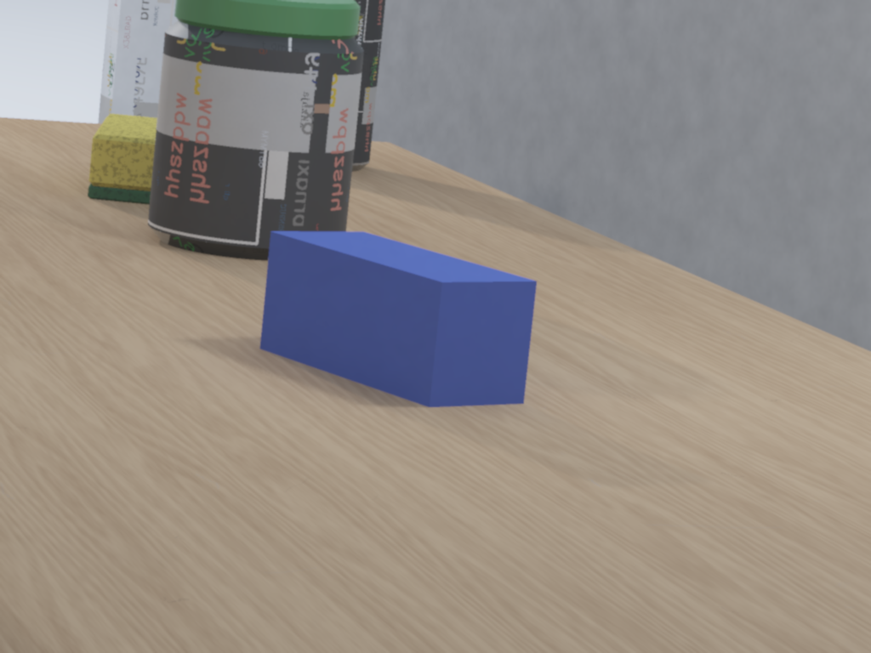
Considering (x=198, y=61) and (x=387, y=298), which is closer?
(x=387, y=298)

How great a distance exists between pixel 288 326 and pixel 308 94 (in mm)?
233

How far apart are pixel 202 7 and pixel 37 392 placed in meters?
0.356

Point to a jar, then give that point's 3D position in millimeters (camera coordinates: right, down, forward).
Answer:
[254,123], at (-74, -83, 1388)

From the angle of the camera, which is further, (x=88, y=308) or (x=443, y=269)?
(x=88, y=308)

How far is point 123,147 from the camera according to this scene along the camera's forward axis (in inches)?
60.40

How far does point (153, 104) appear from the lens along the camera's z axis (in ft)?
10.308

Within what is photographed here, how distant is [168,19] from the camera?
3132 millimetres

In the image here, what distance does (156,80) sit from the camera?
10.297ft

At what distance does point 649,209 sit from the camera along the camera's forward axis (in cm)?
532.0

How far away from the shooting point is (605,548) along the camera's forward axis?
0.933m

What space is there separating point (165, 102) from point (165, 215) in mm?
47

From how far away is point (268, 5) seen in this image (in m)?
1.384

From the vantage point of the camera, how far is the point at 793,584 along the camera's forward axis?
913mm

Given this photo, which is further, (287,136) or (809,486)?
(287,136)

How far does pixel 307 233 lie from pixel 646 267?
34.1 cm

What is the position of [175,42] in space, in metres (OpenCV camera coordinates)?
(-0.107, -0.117, 1.403)

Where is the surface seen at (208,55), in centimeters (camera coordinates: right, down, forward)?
(-9.3, -11.1, 138.9)
